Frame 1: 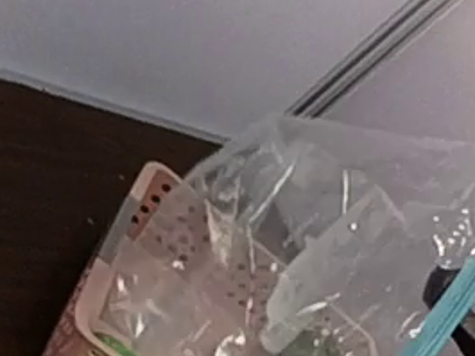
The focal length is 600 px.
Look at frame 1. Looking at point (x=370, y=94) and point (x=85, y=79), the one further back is point (x=370, y=94).
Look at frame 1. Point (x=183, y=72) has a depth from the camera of 0.716m.
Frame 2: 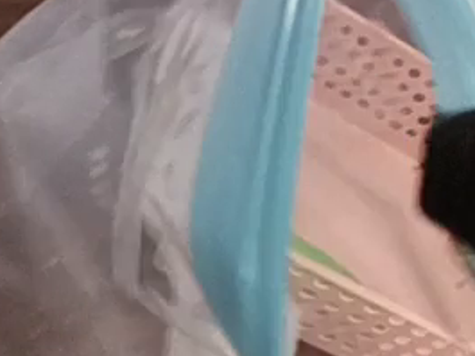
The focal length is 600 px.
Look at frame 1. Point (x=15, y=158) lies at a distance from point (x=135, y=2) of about 0.211m.
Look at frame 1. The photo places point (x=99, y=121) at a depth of 0.628m.
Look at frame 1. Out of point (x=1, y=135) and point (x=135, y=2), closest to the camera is point (x=1, y=135).
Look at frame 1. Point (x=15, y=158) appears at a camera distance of 0.502m.
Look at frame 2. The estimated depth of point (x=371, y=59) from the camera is 0.419m.
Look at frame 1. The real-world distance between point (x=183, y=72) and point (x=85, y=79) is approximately 0.123m.
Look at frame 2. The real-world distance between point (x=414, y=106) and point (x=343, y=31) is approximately 0.080m.
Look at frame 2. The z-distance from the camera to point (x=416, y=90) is 0.425m.
